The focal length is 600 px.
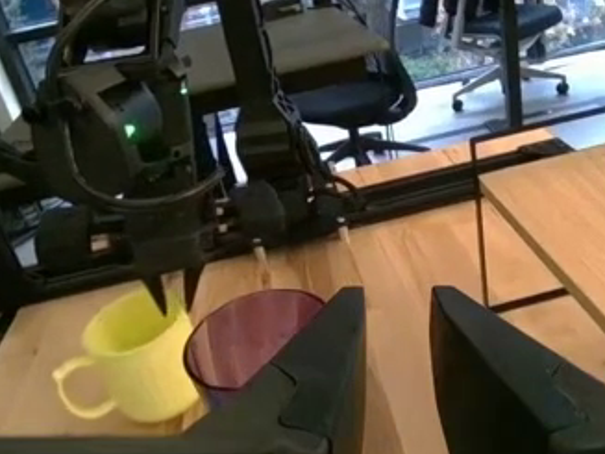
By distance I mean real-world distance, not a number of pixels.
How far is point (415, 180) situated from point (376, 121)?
74.07 inches

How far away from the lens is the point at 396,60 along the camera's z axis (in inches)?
105.12

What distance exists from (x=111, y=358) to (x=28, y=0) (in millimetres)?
3573

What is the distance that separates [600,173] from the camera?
457 millimetres

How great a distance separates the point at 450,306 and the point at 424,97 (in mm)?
3686

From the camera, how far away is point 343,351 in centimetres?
7.7

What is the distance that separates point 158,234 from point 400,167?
51.0 centimetres

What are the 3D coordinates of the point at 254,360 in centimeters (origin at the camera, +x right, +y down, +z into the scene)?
(-3.0, 8.6, 39.7)

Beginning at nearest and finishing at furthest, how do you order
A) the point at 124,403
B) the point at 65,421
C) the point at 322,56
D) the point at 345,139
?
the point at 124,403
the point at 65,421
the point at 322,56
the point at 345,139

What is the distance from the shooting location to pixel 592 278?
1.137ft

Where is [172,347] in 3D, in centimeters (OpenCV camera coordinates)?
(-10.7, 10.0, 51.5)

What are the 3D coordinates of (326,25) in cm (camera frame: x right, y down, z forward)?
(5.3, -43.0, 126.1)

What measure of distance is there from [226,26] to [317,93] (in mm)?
2060

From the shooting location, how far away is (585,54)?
11.989 feet

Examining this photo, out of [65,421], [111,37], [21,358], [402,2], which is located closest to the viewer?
[111,37]

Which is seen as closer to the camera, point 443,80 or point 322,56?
point 322,56

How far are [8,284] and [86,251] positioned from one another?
349mm

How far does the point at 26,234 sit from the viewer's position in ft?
2.66

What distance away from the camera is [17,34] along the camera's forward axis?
355.7 centimetres

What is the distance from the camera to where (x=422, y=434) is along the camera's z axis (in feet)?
1.51

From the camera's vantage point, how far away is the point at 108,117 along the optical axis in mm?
395

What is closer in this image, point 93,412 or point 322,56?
point 93,412

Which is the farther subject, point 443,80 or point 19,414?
point 443,80
